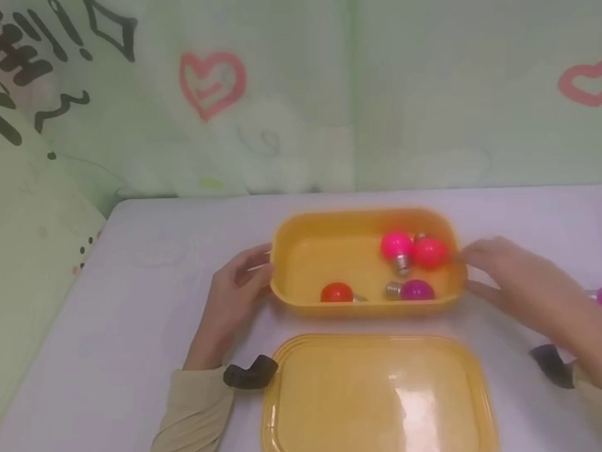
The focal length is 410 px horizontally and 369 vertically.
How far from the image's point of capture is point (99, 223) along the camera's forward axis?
0.692 meters

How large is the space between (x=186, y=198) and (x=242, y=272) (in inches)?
11.35

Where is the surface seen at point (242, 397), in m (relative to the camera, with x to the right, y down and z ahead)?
(-0.070, 0.226, 0.500)

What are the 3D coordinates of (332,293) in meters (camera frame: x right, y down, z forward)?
(0.040, 0.096, 0.529)

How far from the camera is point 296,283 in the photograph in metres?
0.584

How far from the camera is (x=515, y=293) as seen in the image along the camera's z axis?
38.0 cm

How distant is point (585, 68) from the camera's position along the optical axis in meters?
0.489

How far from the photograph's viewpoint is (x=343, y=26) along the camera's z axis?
48.9 centimetres

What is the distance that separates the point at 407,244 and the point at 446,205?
6.03 inches

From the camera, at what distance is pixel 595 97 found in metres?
0.521

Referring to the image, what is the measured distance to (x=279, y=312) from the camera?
559mm

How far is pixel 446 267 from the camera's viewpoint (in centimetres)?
54.9

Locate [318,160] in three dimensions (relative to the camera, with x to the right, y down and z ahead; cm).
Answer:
(2.8, -11.7, 65.2)

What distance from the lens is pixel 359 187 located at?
690mm

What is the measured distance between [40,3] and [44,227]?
30.6 cm

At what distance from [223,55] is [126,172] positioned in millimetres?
300
